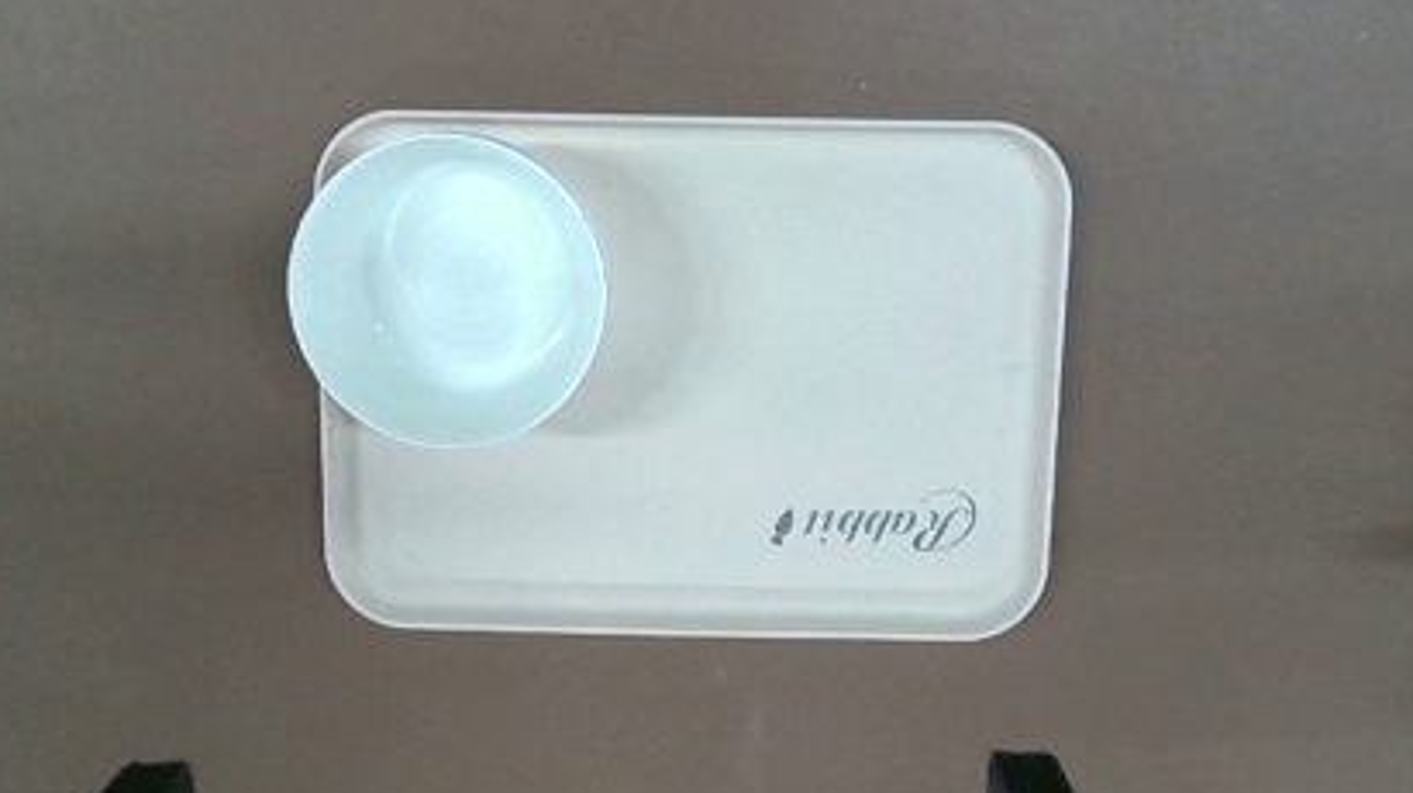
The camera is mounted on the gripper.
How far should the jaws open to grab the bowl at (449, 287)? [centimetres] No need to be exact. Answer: 12 centimetres
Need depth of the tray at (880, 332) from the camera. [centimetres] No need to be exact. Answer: 56 centimetres
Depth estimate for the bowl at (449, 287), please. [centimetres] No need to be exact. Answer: 54 centimetres
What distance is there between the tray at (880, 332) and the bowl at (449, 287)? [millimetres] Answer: 179 millimetres
